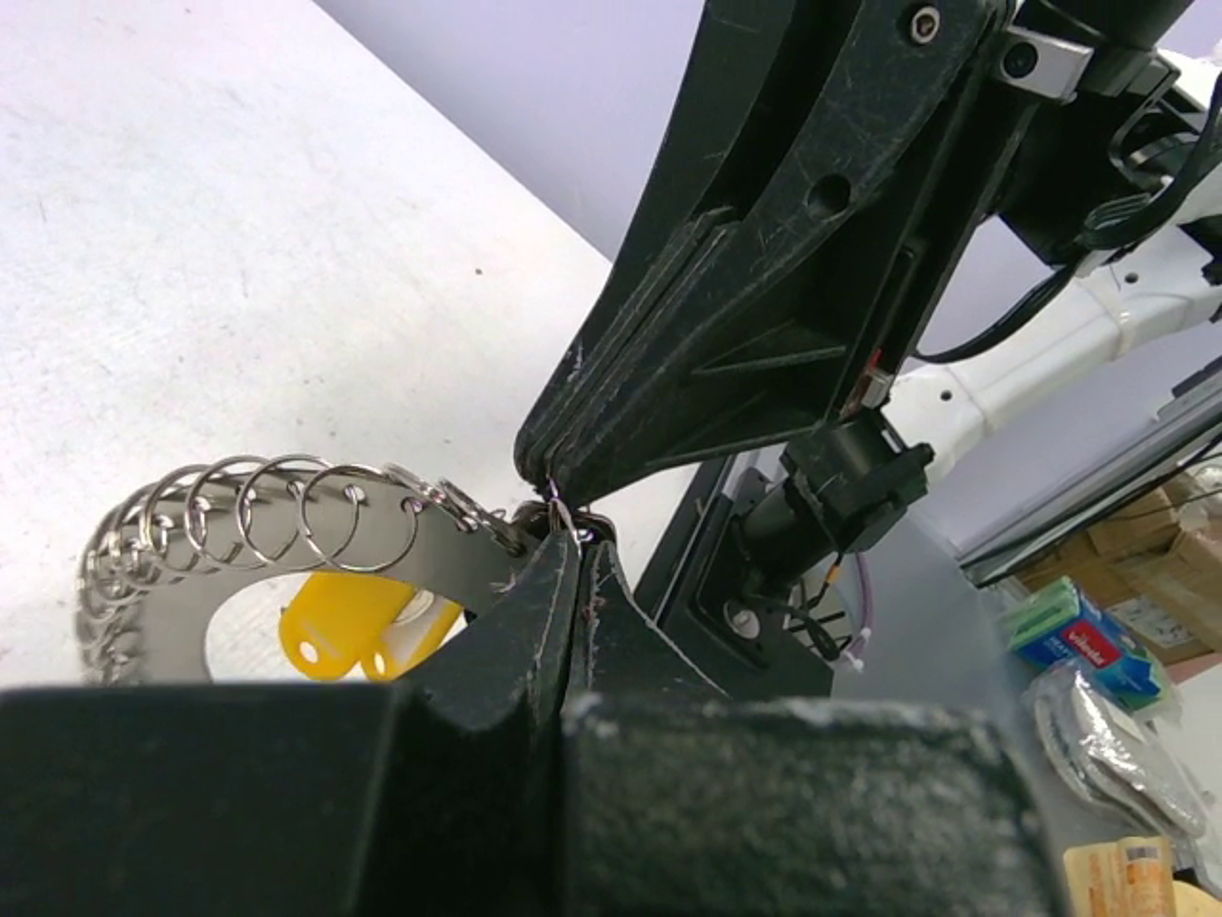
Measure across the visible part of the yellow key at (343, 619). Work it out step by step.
Actual size ≈ 2.1 cm
Edge pixels: (303, 588), (376, 644)
Size in the image = √((376 - 303)² + (644 - 588)²) = 92 px
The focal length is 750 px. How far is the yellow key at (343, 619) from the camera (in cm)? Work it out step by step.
Depth = focal length × actual size / size in the image = 750 × 2.1 / 92 = 17.1 cm
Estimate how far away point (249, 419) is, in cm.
38.3
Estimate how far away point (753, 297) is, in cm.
14.9
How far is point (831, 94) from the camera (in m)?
0.14
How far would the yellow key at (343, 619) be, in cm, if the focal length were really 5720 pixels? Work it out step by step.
Depth = focal length × actual size / size in the image = 5720 × 2.1 / 92 = 130.6 cm
